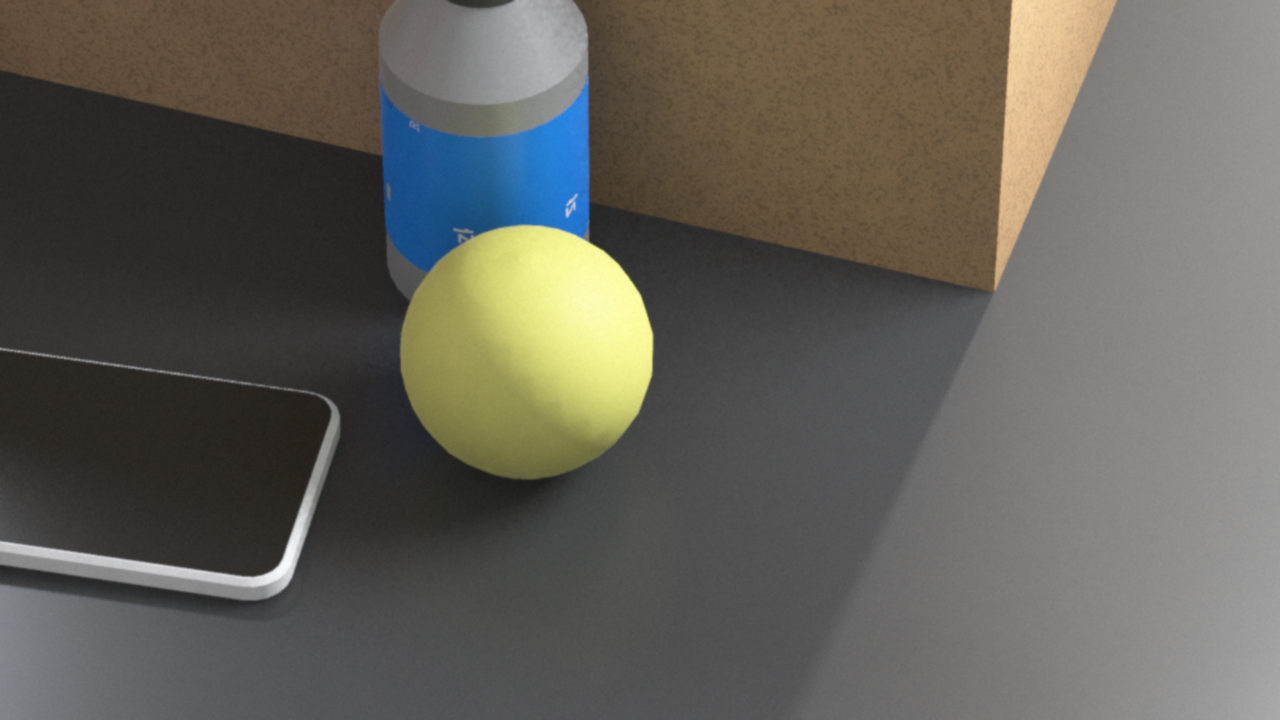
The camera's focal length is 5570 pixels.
Query: Is the ball at pixel (x=526, y=352) out past 0.62 metres from the camera? Write 1 for yes and 0 for no.
Result: 1
Query: Is the spot at pixel (x=609, y=290) out past 0.9 metres from the camera? Write 1 for yes and 0 for no.
Result: 1
Query: Is the spot at pixel (x=336, y=685) out past 0.6 metres from the camera? Write 1 for yes and 0 for no.
Result: 1
Query: Is the spot at pixel (x=13, y=552) out past 2 metres from the camera? Write 1 for yes and 0 for no.
Result: 0
Query: Is the spot at pixel (x=98, y=310) out past 0.8 metres from the camera? Write 1 for yes and 0 for no.
Result: 1
Query: Is the spot at pixel (x=8, y=590) out past 0.6 metres from the camera? Write 1 for yes and 0 for no.
Result: 1
